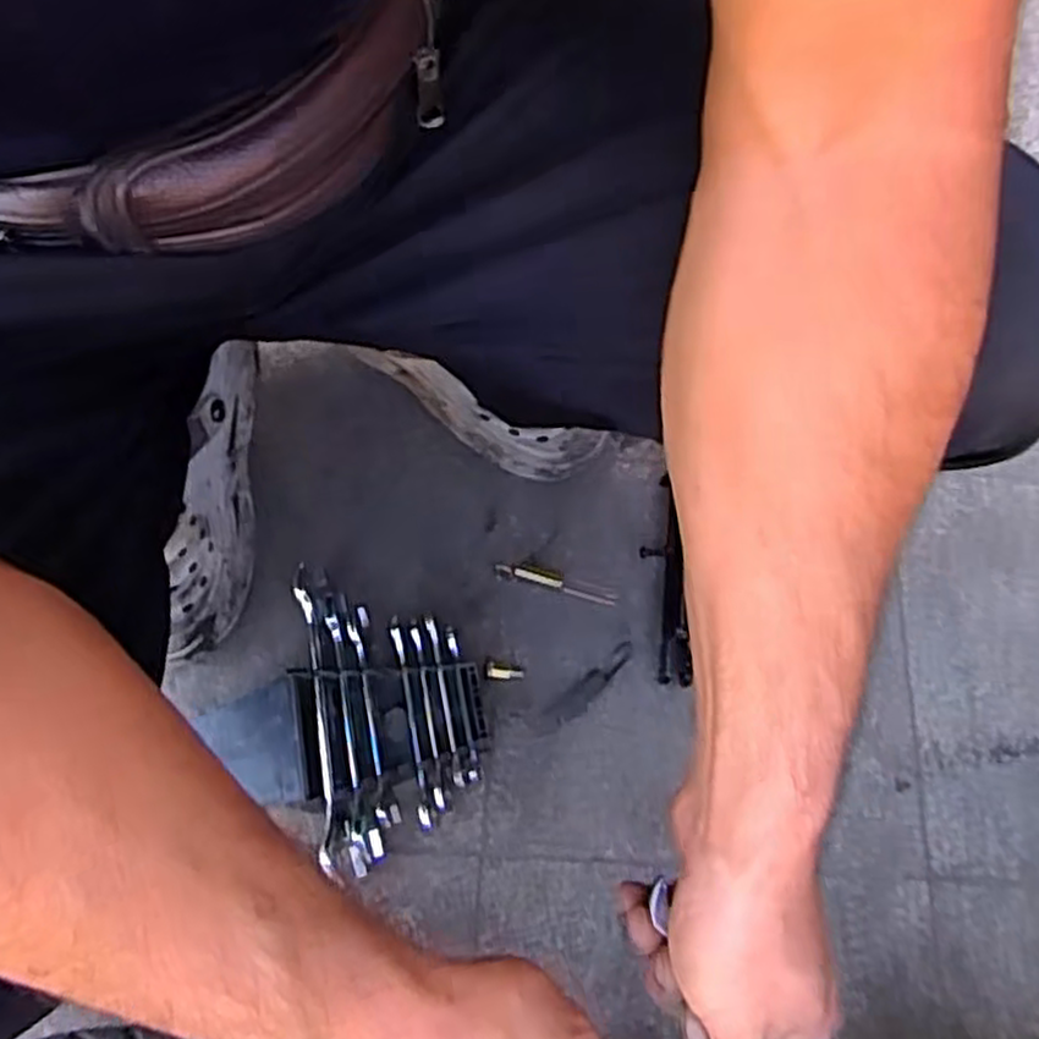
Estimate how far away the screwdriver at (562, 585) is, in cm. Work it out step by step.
Edge pixels: (495, 565), (617, 598)
True span across the view ≈ 9.6 cm
Apparent span = √((617 - 495)² + (598 - 565)²) = 126 px
Focal length ≈ 900 px
Depth = focal length · true span / apparent span = 900 · 9.6 / 126 = 68.6 cm
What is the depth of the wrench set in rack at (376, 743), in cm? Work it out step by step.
Edge pixels: (304, 570), (345, 876)
True span across the view ≈ 21.7 cm
Apparent span = √((345 - 304)² + (876 - 570)²) = 309 px
Depth = focal length · true span / apparent span = 900 · 21.7 / 309 = 63.2 cm
